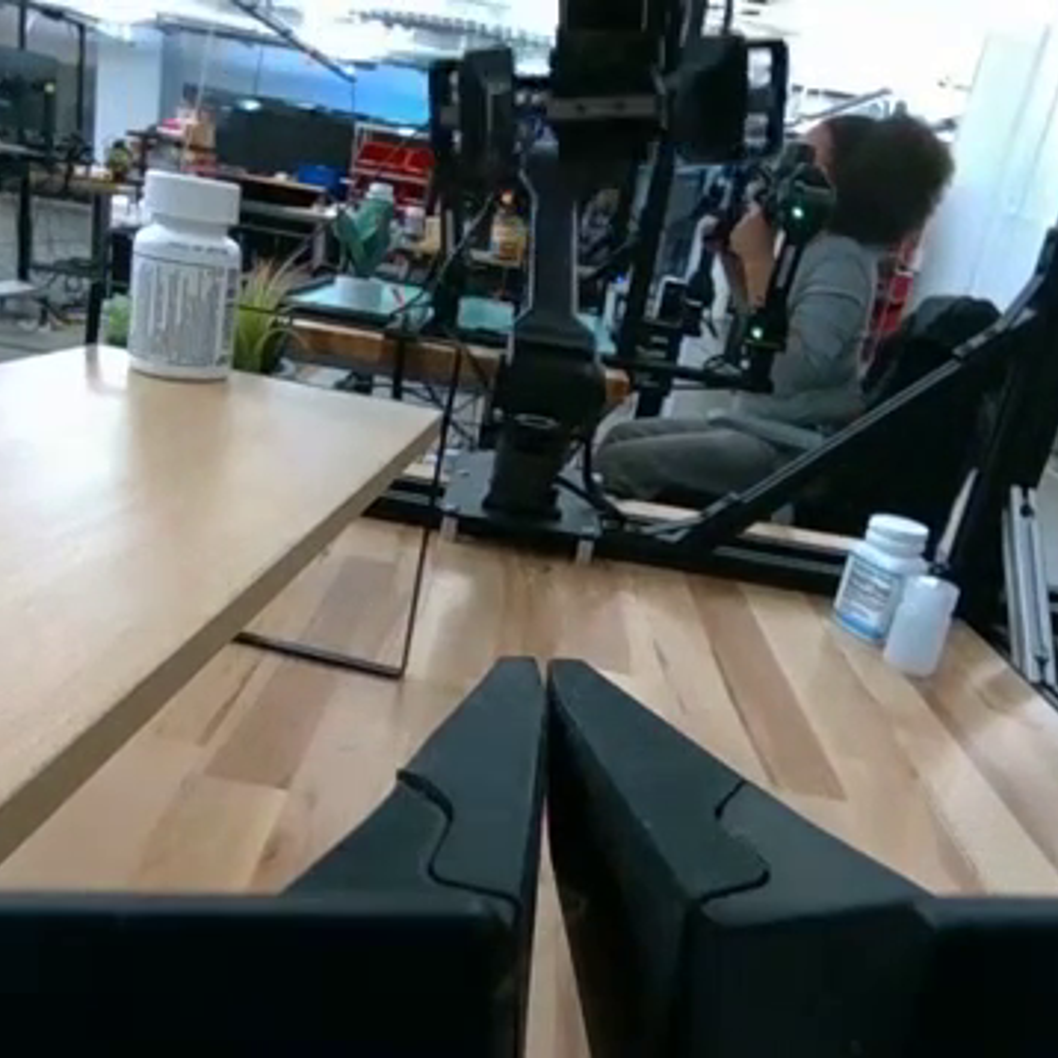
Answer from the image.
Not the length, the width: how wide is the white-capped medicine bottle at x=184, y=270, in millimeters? Just about 48 millimeters.
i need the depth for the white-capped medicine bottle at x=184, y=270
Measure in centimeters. I'd estimate 44.1 centimeters.
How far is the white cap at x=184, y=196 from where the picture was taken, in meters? I'd say 0.434 meters.
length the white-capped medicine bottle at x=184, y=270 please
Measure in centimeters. Looks like 9.2 centimeters.
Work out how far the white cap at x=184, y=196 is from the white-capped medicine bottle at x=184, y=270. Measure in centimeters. About 3.3 centimeters.
